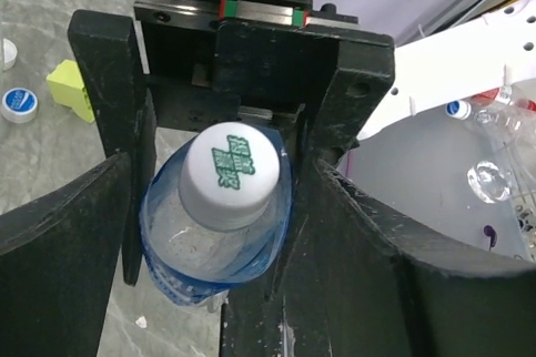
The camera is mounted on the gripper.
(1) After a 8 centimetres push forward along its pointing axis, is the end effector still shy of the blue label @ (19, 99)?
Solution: Yes.
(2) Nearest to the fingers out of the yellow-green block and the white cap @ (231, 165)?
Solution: white cap
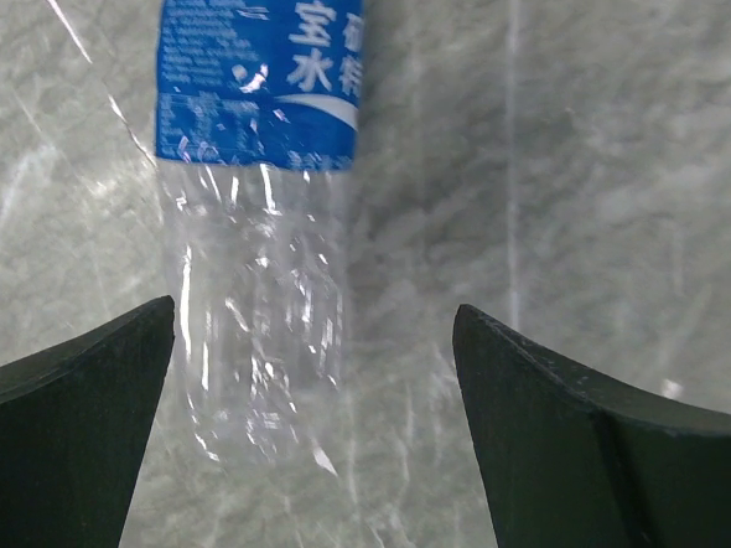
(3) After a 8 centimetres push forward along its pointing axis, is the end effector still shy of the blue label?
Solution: No.
